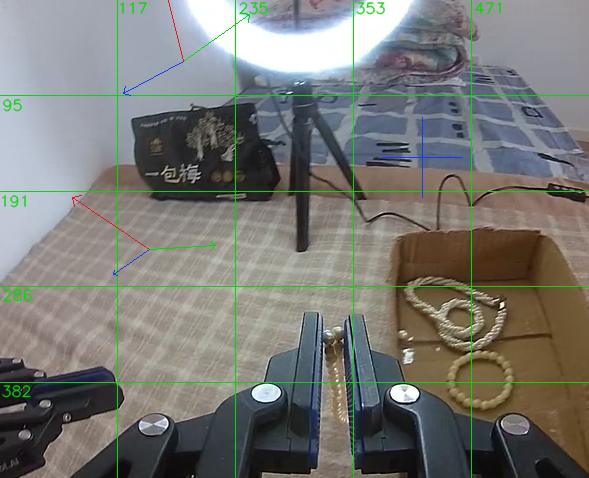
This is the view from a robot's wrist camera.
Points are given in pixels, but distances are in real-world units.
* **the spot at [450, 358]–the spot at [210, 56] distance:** 1052 millimetres
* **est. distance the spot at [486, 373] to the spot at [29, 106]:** 769 millimetres
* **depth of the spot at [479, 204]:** 464 millimetres
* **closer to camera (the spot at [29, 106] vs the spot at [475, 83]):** the spot at [29, 106]
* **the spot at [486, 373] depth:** 267 millimetres
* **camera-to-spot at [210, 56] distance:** 995 millimetres
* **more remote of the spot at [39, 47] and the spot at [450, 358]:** the spot at [39, 47]
